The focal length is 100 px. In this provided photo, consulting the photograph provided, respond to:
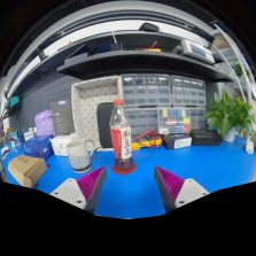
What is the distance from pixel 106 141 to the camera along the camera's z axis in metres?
0.481

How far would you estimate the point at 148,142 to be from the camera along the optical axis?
1.620 ft

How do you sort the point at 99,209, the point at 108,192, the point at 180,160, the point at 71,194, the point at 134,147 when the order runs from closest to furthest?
the point at 71,194 → the point at 99,209 → the point at 108,192 → the point at 180,160 → the point at 134,147

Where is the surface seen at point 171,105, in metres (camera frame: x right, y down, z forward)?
(0.246, -0.130, 0.520)

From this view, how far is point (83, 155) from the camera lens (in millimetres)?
309

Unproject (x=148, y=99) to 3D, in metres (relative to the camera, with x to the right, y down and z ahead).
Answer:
(0.110, -0.153, 0.512)

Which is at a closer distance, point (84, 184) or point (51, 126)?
point (84, 184)

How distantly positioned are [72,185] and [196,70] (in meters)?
0.753

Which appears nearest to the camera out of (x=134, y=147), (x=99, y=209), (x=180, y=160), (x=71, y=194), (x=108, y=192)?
(x=71, y=194)

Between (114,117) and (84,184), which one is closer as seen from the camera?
(84,184)

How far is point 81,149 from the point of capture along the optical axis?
0.308 meters

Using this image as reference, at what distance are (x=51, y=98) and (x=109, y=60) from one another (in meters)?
0.672

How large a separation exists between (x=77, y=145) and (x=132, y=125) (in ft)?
1.016

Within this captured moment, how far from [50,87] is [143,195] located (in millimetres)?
1030

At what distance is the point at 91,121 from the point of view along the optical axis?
529 millimetres

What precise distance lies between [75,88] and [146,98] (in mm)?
377

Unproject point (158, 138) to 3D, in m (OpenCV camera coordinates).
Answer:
(0.165, 0.055, 0.517)

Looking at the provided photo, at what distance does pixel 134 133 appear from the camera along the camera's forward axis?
1.732 feet

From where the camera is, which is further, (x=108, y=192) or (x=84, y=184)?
(x=108, y=192)

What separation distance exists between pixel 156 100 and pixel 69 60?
542 millimetres

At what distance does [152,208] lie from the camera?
168mm

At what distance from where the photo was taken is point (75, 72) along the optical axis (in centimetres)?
48.4

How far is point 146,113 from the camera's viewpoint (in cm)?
53.2
